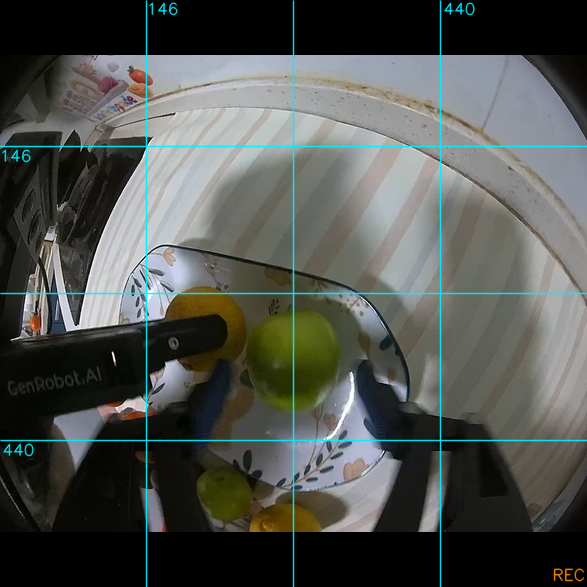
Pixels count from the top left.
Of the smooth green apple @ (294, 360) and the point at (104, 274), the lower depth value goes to the smooth green apple @ (294, 360).
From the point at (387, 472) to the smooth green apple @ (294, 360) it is 5.4 inches.
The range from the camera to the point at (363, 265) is 6.0 inches.
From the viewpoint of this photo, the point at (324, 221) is 6.4 inches away.
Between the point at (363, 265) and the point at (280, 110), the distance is 7.7 inches.
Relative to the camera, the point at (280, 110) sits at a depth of 7.1 inches.
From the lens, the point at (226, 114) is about 8.1 inches away.
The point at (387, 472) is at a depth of 5.3 inches.
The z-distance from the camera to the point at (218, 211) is 7.7 inches.
